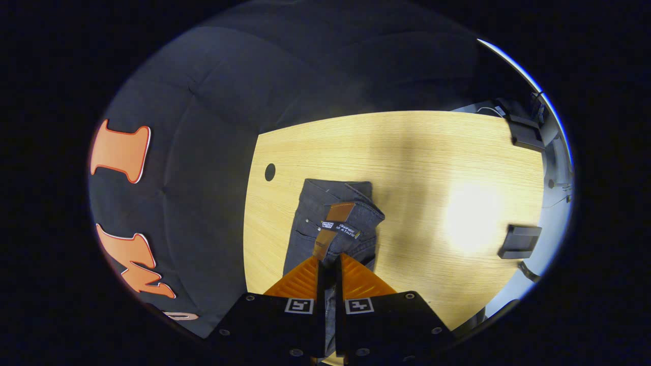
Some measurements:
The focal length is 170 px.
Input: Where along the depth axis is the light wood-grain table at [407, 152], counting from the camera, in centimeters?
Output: ~24.1cm
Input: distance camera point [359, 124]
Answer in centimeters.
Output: ~30.4cm
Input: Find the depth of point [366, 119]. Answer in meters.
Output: ~0.294m
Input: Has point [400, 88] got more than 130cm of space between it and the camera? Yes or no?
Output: no
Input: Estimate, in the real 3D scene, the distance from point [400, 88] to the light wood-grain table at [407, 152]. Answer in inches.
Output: ~28.1in
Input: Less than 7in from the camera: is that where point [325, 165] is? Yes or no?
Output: no
